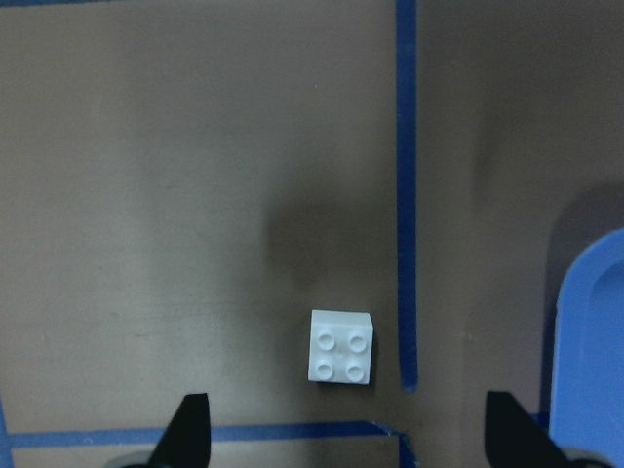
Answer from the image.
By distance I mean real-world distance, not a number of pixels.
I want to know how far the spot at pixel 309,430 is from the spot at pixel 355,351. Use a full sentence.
The spot at pixel 309,430 and the spot at pixel 355,351 sit about 6.4 cm from each other.

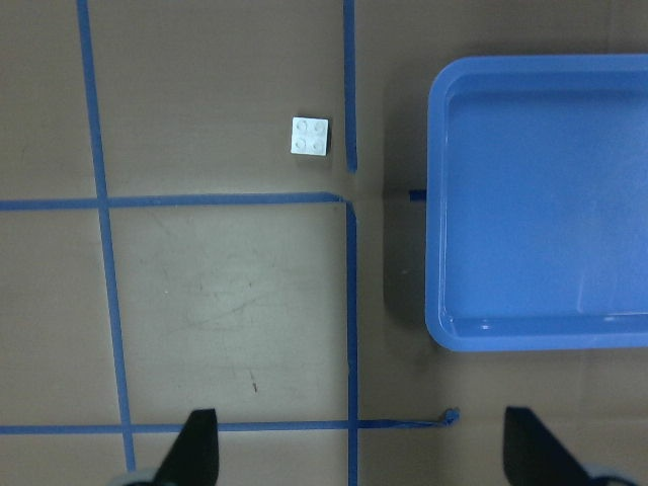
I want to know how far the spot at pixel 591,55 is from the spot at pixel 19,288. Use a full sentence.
The spot at pixel 591,55 and the spot at pixel 19,288 sit about 59.5 cm from each other.

